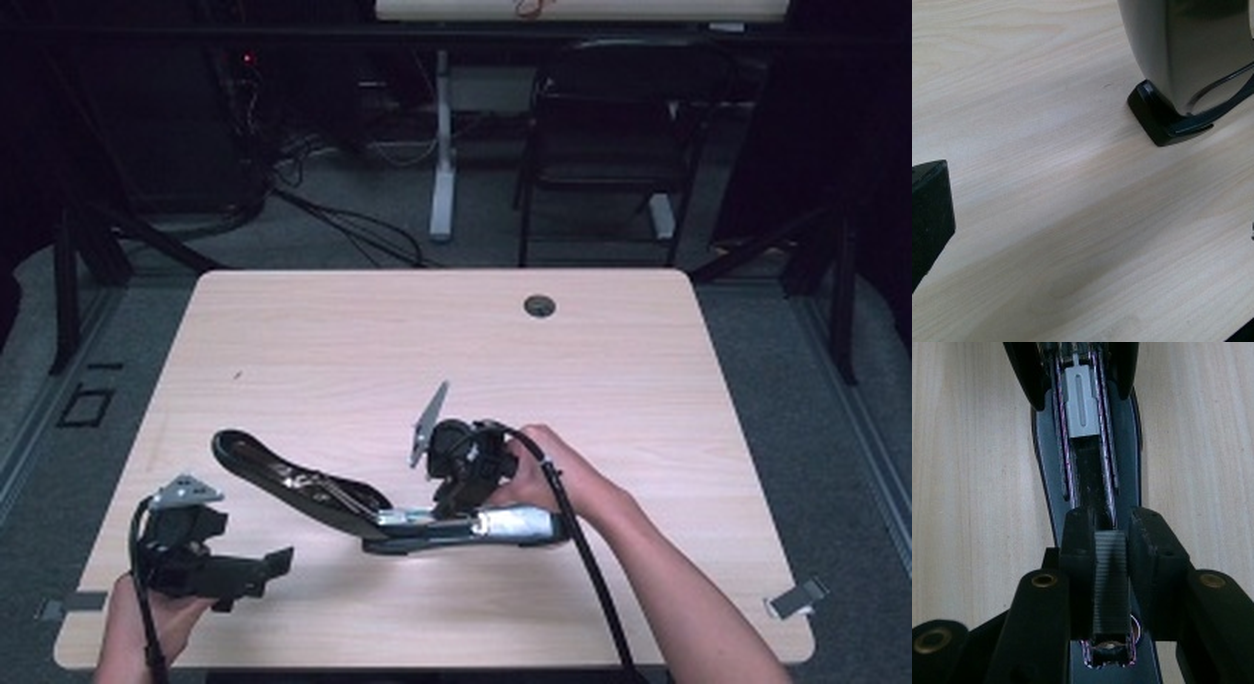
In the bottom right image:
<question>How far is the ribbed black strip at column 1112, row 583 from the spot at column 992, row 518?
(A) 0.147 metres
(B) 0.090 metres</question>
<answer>(B)</answer>
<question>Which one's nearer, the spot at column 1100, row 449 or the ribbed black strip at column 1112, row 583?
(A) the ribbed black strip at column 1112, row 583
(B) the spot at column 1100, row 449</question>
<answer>(A)</answer>
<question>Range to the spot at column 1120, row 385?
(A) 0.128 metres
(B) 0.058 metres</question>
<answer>(A)</answer>
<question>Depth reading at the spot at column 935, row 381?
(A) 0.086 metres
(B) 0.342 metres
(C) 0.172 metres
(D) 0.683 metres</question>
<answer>(C)</answer>
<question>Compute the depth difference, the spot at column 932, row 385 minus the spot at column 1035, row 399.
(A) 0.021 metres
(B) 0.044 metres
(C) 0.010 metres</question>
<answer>(B)</answer>
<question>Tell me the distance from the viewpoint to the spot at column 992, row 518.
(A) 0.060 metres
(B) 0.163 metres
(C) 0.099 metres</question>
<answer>(B)</answer>
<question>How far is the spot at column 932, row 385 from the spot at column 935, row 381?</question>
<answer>0.003 metres</answer>
